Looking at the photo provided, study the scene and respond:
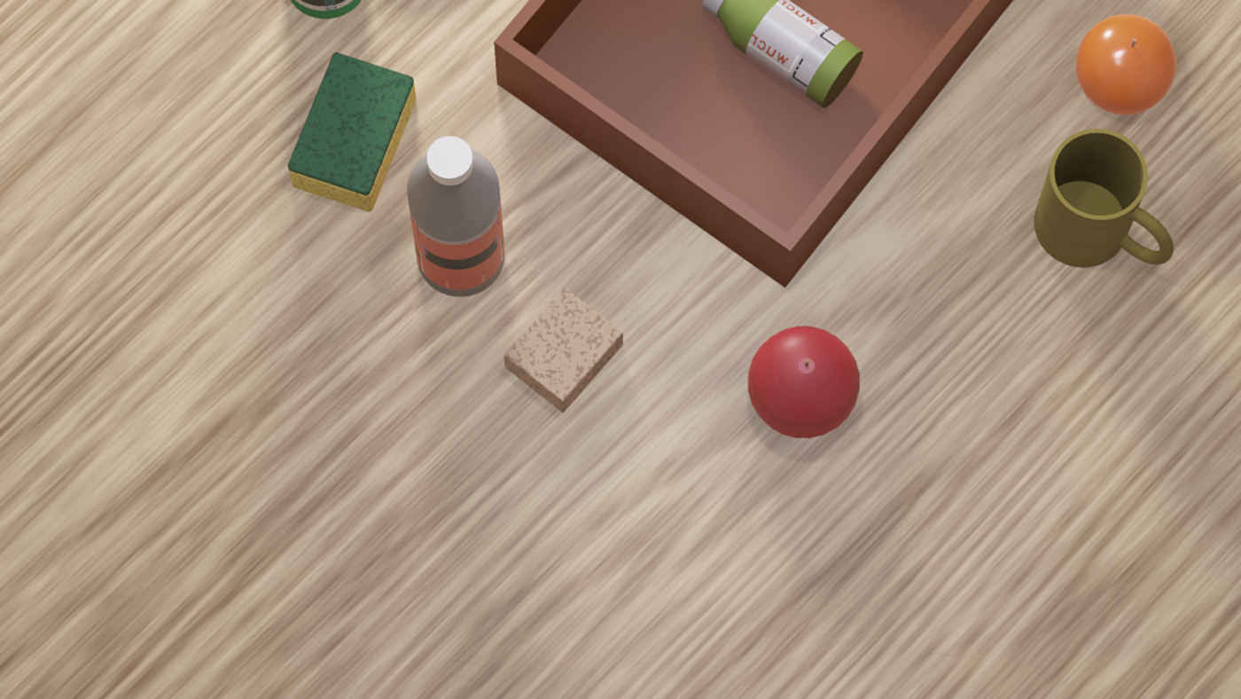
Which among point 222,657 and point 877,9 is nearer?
point 222,657

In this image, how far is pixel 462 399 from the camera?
2429 millimetres

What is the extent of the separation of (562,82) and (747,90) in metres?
0.154

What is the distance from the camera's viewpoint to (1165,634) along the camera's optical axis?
2376 mm

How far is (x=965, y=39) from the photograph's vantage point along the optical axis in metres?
2.463

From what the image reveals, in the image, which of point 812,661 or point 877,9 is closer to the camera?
point 812,661

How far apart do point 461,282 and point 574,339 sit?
9.0 cm

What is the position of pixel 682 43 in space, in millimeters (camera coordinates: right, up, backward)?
(46, 223, -2516)

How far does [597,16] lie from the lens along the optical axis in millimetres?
2522

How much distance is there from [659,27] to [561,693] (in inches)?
19.70

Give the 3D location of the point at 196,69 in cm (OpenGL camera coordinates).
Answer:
(-30.9, 20.3, -251.1)

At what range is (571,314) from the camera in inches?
95.30

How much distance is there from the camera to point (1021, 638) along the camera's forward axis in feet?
7.791

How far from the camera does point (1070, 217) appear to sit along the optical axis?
2387 mm

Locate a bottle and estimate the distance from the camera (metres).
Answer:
(456, 218), 2.324 metres

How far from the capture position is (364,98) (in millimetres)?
2462

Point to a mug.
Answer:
(1096, 202)

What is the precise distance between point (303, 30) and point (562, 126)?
205mm
